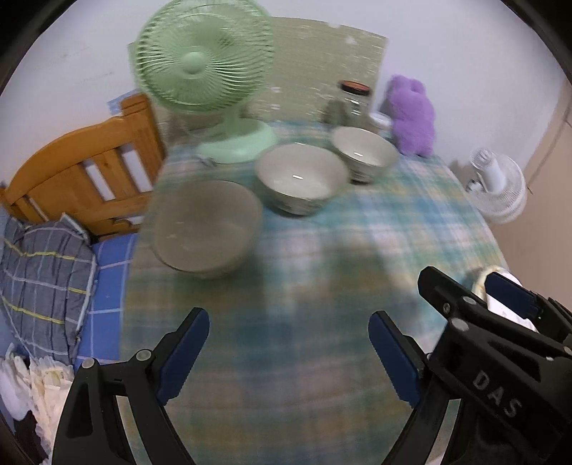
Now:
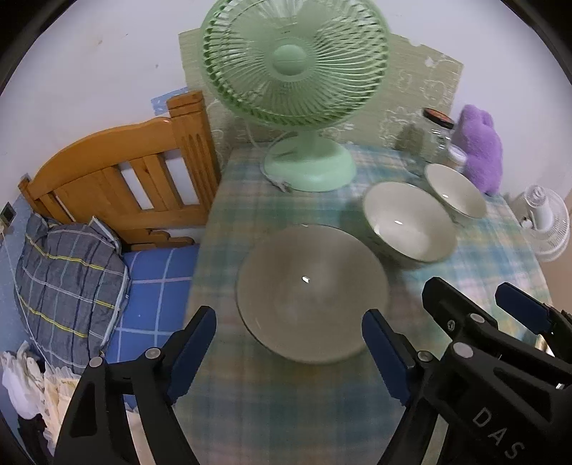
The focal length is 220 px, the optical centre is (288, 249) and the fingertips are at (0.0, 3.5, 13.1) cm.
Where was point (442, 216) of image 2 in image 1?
[338, 166]
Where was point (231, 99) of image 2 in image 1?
[158, 96]
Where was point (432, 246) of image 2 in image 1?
[330, 193]
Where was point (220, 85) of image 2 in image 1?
[150, 86]
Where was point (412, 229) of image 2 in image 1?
[313, 181]
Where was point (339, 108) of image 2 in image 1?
[237, 94]
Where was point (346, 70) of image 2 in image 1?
[237, 64]
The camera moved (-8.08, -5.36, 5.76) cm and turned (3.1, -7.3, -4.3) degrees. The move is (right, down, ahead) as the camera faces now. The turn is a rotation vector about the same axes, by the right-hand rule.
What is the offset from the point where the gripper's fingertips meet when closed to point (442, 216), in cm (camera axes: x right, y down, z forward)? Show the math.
Same point in image 1: (338, 166)
Lens distortion: too large to triangulate
Depth by eye ≈ 23.1 cm
Right of the camera ≈ 19.8 cm
Down from the camera ≈ -4.3 cm
From the fingertips = (right, down, depth) - fingertips = (19.8, -4.3, 23.1) - (0.0, 3.5, 13.1) = (19.8, -7.8, 10.0) cm
Between the fingers? no
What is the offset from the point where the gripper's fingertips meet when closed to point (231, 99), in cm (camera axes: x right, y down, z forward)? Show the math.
Same point in image 1: (158, 96)
Lens distortion: too large to triangulate
Depth by eye ≈ 20.9 cm
Right of the camera ≈ -6.7 cm
Down from the camera ≈ -17.6 cm
From the fingertips = (right, down, depth) - fingertips = (-6.7, -17.6, 20.9) - (0.0, 3.5, 13.1) = (-6.7, -21.1, 7.8) cm
Between the fingers? no
